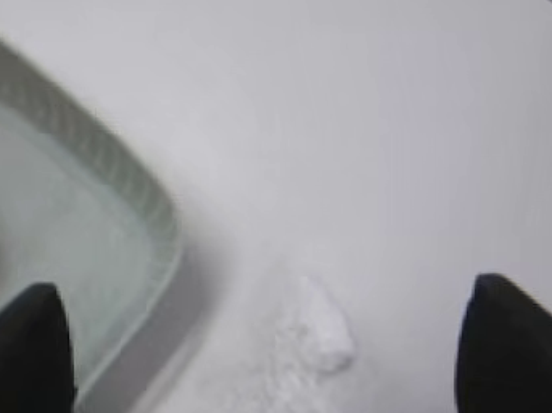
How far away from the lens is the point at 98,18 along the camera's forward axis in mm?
428

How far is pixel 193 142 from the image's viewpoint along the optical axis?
1.372 feet

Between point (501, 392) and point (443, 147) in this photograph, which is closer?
point (501, 392)

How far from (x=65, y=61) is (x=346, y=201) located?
0.556ft

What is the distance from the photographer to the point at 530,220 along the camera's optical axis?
41.1cm

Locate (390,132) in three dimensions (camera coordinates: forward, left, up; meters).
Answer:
(0.418, -0.061, 0.039)

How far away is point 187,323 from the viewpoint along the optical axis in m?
0.405

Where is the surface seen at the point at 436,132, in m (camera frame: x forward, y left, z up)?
(0.418, -0.086, 0.039)

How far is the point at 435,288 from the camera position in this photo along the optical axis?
40.7 cm

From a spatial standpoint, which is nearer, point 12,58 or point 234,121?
point 12,58

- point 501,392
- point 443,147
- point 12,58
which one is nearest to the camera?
point 501,392

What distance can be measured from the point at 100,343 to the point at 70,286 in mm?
33

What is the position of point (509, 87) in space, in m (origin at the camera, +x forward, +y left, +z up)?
(0.421, -0.125, 0.064)

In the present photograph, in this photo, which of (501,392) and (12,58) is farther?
(12,58)

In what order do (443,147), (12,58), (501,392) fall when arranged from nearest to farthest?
(501,392)
(12,58)
(443,147)

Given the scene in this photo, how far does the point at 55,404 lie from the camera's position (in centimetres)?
11.1

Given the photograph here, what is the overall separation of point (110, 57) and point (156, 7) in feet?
0.123

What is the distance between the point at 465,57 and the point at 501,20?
29 millimetres

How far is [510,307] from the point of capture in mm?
106

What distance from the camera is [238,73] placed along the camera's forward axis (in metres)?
0.423

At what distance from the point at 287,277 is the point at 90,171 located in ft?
0.382

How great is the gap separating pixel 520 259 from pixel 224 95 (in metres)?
0.177

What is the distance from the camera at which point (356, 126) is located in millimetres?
419
